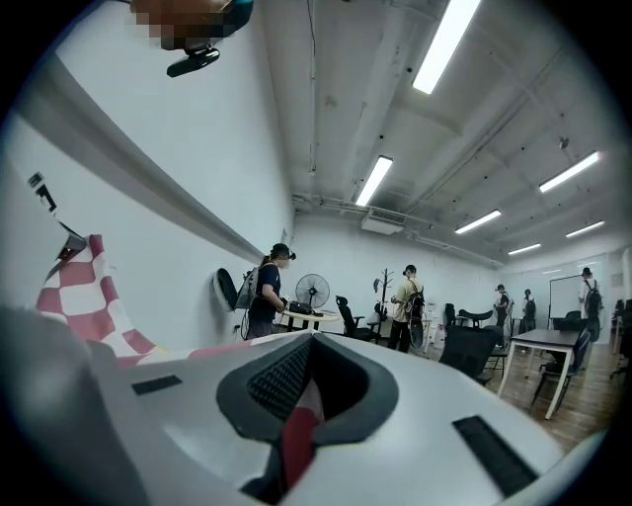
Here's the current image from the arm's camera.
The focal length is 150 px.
Relative to the camera, the point at (229, 133) sits at a depth of 0.80 m.
Between the point at (232, 323) and the point at (422, 300), the greater distance from the camera belongs to the point at (422, 300).
Looking at the point at (410, 158) and the point at (312, 208), the camera sits closer to the point at (410, 158).
The scene depth at the point at (228, 234) is 1.35 m.
